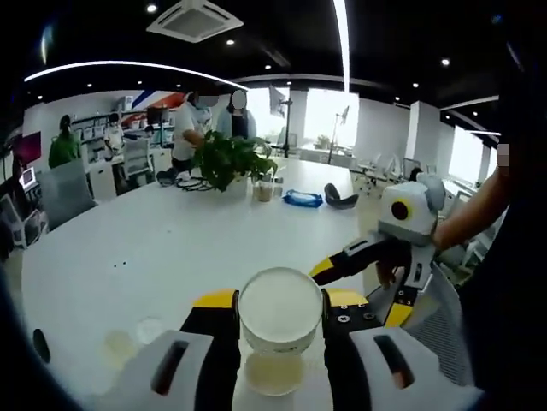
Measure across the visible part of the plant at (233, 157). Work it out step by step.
Physical size ≈ 27.6 cm
Opposite edges: (208, 181), (254, 139)
Size in the image = √((254 − 208)² + (181 − 139)²) = 62 px
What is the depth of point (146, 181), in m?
2.338
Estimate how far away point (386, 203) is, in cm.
18.7
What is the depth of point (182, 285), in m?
0.343
